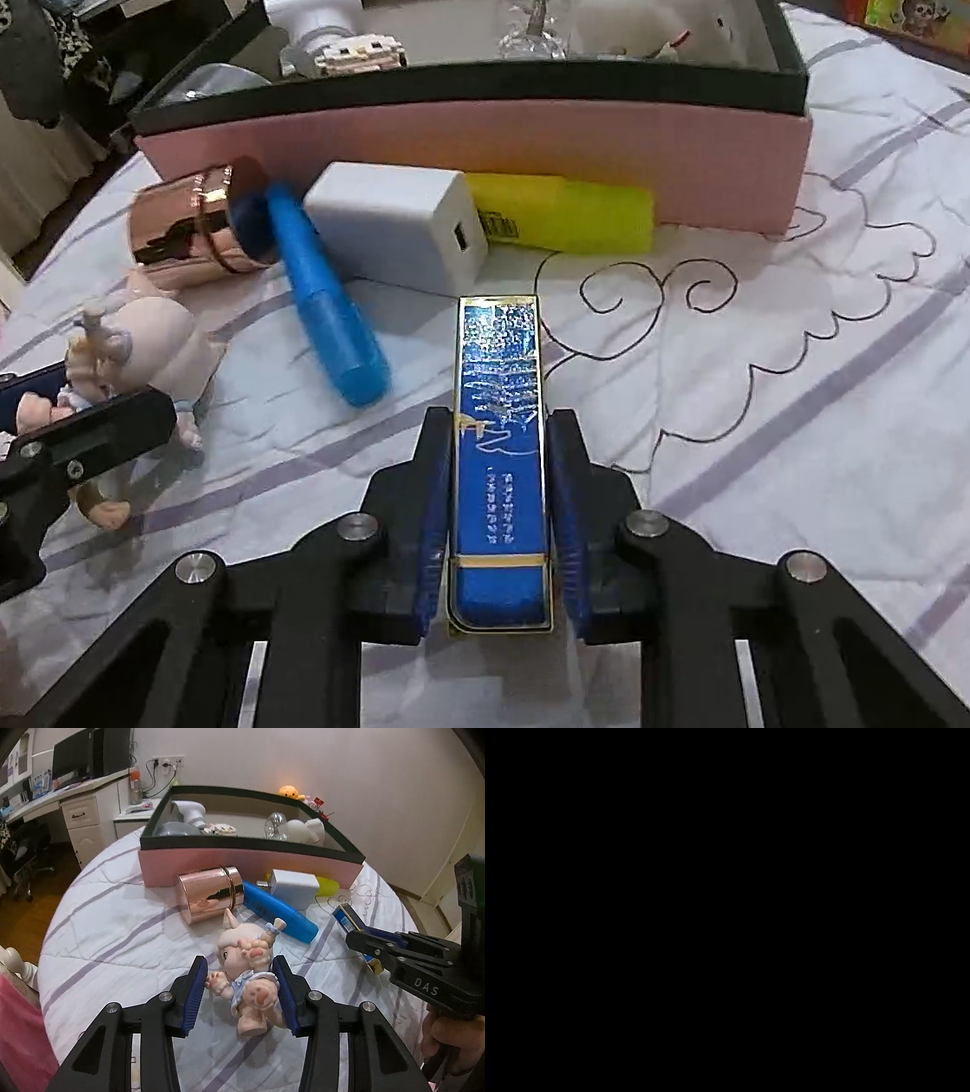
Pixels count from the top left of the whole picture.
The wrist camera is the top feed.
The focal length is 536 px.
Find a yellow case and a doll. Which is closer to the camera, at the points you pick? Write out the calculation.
Yellow case: at (568, 219), depth ≈ 16.1 cm
Doll: at (153, 340), depth ≈ 13.3 cm
Depths: 13.3 < 16.1
Closer to the camera: doll
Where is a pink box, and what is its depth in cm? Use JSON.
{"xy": [474, 132], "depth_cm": 16.3}
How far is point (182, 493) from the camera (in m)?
0.139
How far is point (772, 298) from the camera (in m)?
0.145
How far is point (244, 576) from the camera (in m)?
0.066
